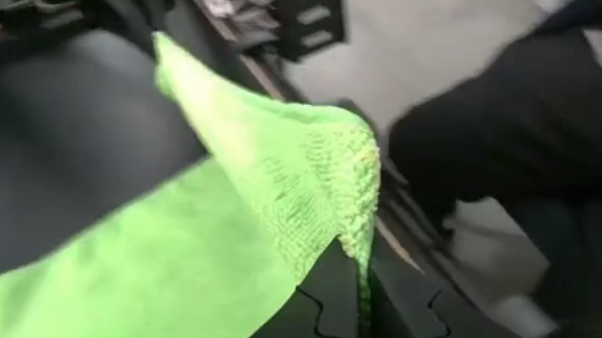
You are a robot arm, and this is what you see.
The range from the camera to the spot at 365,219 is 3.9 in.
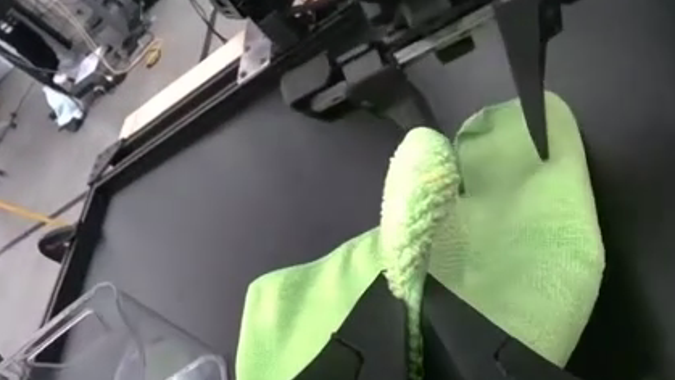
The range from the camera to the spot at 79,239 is 26.7 in.
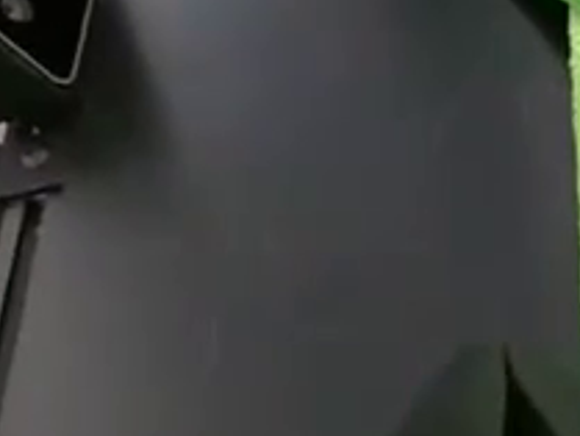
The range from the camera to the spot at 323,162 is 7.7 in.
